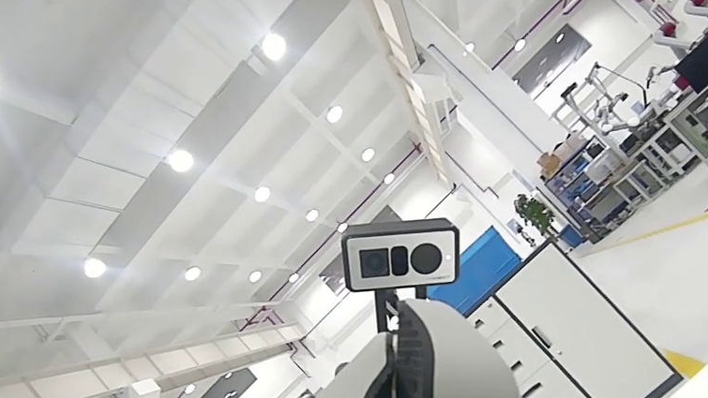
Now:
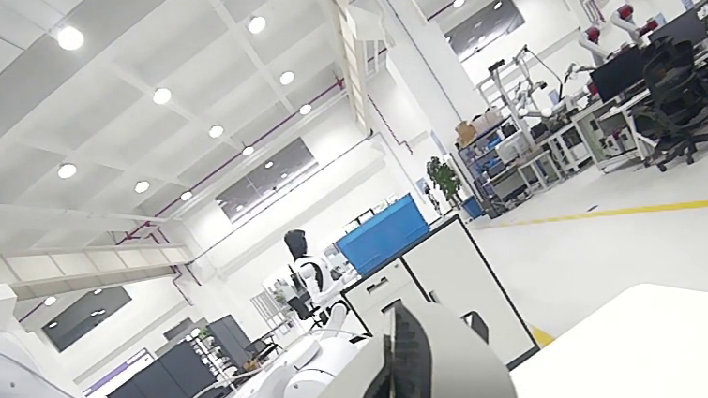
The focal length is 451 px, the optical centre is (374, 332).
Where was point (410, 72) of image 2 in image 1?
[483, 121]
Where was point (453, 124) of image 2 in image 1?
[534, 158]
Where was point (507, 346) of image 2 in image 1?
[638, 379]
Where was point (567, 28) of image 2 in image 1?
[638, 39]
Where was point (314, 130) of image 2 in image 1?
[400, 196]
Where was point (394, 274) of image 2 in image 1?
[489, 315]
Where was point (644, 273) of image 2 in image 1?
out of view
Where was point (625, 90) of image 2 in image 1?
out of view
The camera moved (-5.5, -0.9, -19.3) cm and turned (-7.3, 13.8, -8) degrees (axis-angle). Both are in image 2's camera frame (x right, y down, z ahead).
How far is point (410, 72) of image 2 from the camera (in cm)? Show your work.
In image 1: (483, 121)
Lens distortion: small
With the camera's turn undone = (483, 121) rotated by (7.3, -13.8, 8) degrees = (409, 66)
Parallax in y = 66 - 72 = -6 px, too small to triangulate
Depth by eye ≈ 549.7 cm
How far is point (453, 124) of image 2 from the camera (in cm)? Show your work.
In image 1: (534, 158)
Lens distortion: small
With the camera's turn undone = (534, 158) rotated by (7.3, -13.8, 8) degrees = (451, 118)
Parallax in y = 118 - 124 = -6 px, too small to triangulate
Depth by eye ≈ 563.0 cm
